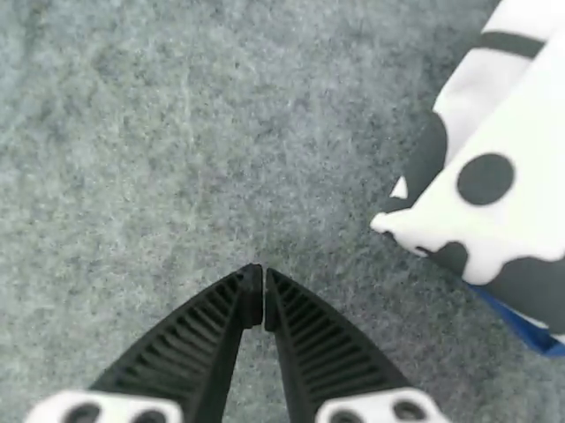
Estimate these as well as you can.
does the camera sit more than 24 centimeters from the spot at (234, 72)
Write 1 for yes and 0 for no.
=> 0
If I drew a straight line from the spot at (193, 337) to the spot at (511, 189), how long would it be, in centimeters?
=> distance from the spot at (193, 337) to the spot at (511, 189) is roughly 7.7 centimeters
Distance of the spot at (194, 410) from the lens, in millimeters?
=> The range from the camera to the spot at (194, 410) is 75 millimeters.
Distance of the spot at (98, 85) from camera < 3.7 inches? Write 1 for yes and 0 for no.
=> 0
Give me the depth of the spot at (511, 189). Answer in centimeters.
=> The spot at (511, 189) sits 7.9 centimeters from the camera.
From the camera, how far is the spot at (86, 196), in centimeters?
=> Relative to the camera, the spot at (86, 196) sits at a depth of 13.8 centimeters.
